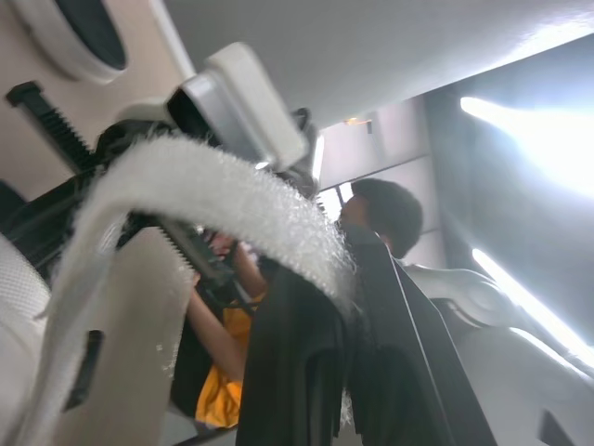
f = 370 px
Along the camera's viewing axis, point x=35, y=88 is 145 mm out.
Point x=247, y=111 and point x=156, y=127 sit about 43 mm from each other.
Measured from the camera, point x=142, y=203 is 67 mm away.
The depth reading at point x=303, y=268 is 60 mm.
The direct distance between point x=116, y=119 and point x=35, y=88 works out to 31 mm.
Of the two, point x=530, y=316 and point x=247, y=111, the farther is point x=530, y=316.
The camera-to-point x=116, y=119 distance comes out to 156 mm.
